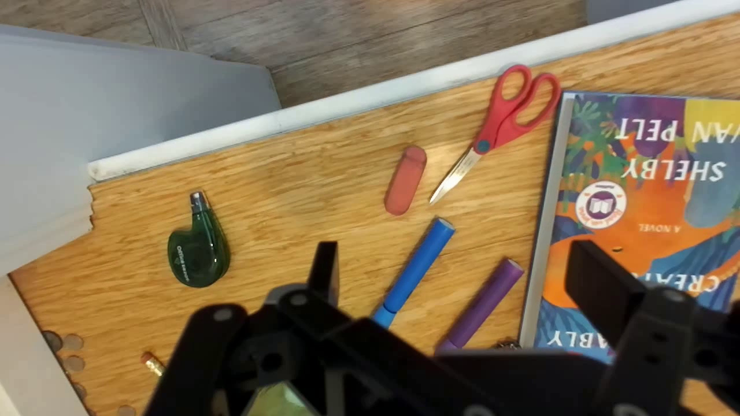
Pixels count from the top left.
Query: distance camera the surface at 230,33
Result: 104.2 centimeters from the camera.
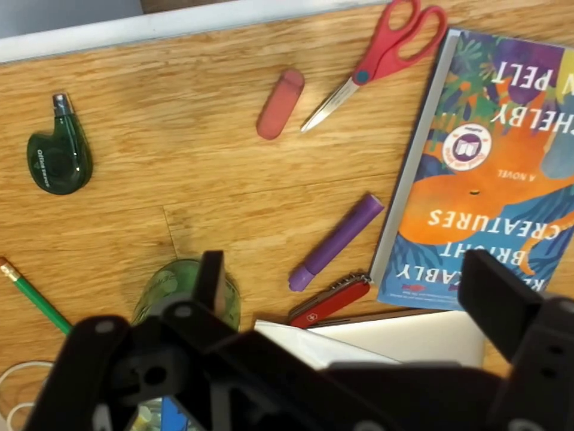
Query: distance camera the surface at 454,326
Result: 46.1 centimeters from the camera.
